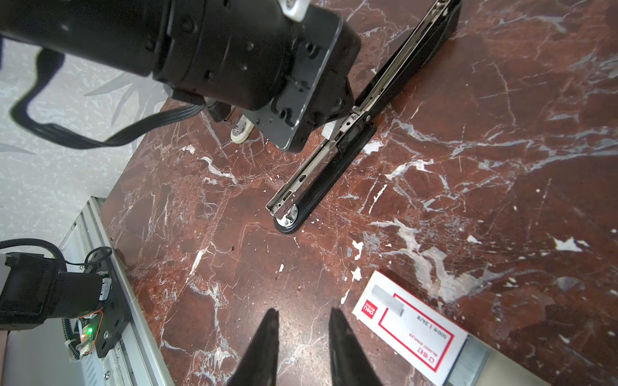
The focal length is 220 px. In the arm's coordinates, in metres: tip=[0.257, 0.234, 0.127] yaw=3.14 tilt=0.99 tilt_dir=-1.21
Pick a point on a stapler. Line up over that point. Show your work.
Stapler: at (333, 171)
Going straight down, the gripper lands at: (361, 309)
Offset right in the picture ≈ -0.014 m
Offset up in the picture ≈ 0.128 m
Picture right, in the arm's axes = (cos(yaw), sin(yaw)) = (cos(3.14), sin(3.14)) = (-1.000, 0.002)
Picture up, in the arm's axes = (-sin(yaw), cos(yaw)) = (-0.002, -1.000)
Move = offset right × picture right + offset up × picture up = -0.014 × (-1.000, 0.002) + 0.128 × (-0.002, -1.000) = (0.014, -0.128) m
New position = tip + move = (0.257, 0.234) + (0.014, -0.128) = (0.271, 0.106) m
Distance to move = √(0.014² + (-0.128)²) = 0.129 m
Lined up before moving (within 0.02 m)? 0.129 ≥ 0.02, so no
